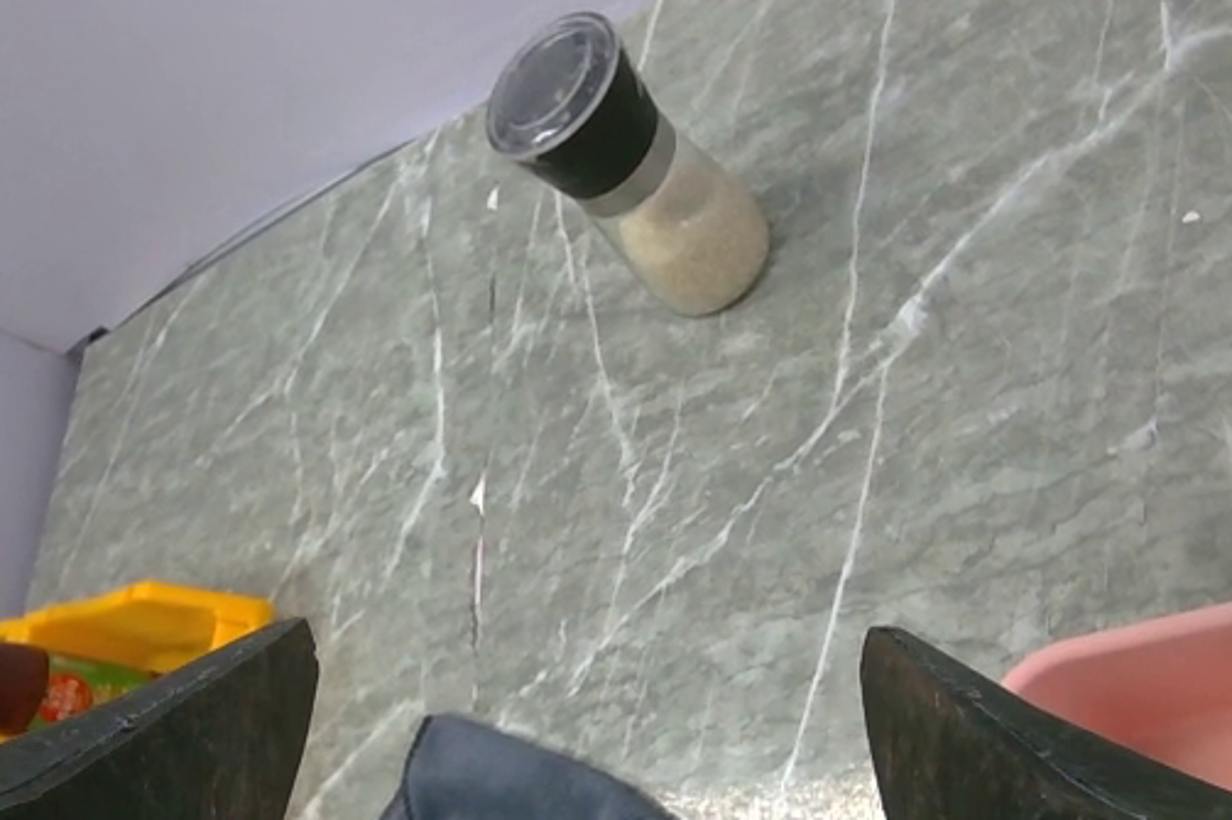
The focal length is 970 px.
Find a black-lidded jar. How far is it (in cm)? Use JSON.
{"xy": [574, 116], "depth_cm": 34.8}
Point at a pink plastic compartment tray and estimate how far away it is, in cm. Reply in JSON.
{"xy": [1211, 698], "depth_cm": 26.6}
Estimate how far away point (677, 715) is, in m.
0.394
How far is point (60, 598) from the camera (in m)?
0.746
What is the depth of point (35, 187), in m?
0.718
